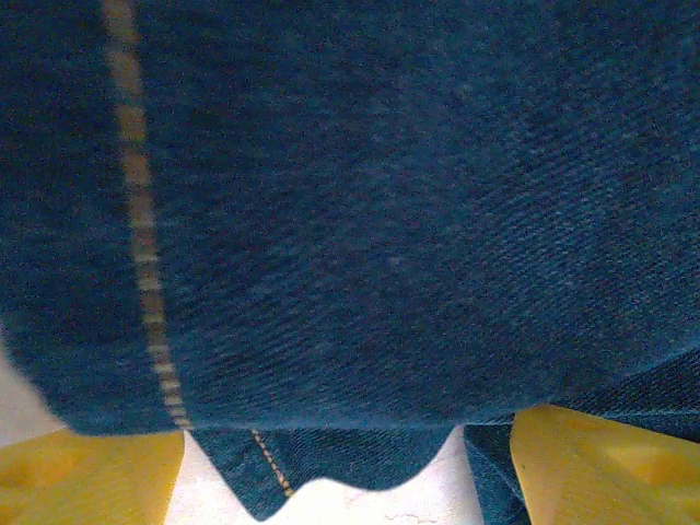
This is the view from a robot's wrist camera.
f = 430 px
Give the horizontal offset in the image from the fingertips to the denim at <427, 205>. Right: 0.01 m.
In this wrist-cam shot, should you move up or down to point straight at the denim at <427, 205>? Up.
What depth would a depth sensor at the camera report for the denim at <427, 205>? Around 0.06 m.
